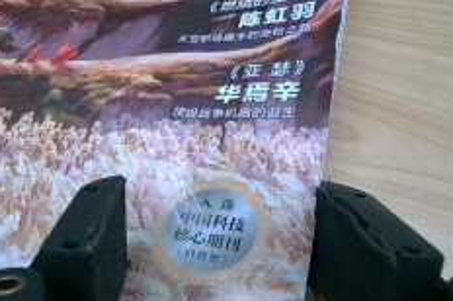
- range to the magazine: 15.4 cm.
- the round silver seal real width: 2.1 cm.
- sensor-to-round silver seal distance: 9.8 cm.
